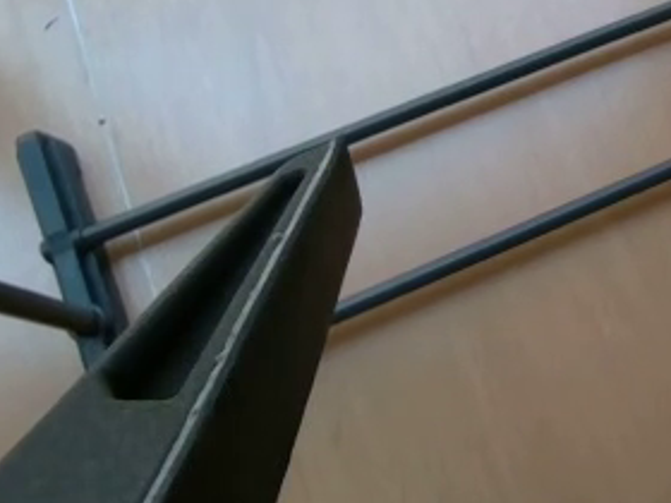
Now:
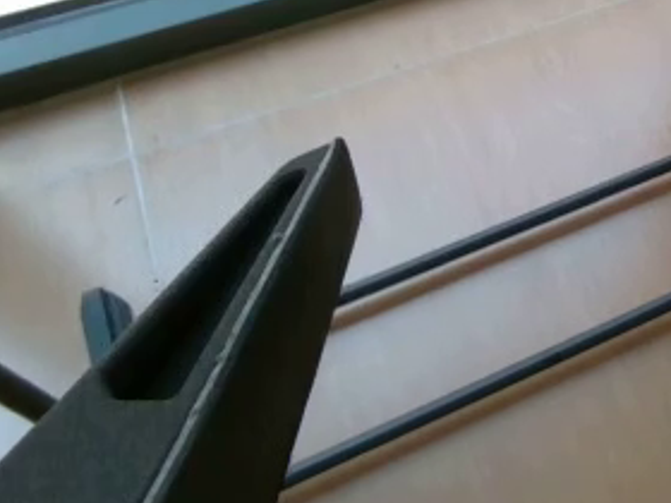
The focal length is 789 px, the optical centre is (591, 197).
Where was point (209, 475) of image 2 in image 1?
on the gripper
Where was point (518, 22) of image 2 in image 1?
out of view
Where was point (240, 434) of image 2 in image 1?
on the gripper
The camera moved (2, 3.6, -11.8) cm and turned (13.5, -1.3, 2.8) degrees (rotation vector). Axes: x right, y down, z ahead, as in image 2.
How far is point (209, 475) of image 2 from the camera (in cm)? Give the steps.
In image 1: it moves with the camera, so can't triangulate
Depth ~ 11.9 cm
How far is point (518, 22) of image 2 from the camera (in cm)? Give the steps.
In image 1: out of view, so can't triangulate
Depth ~ 85.7 cm
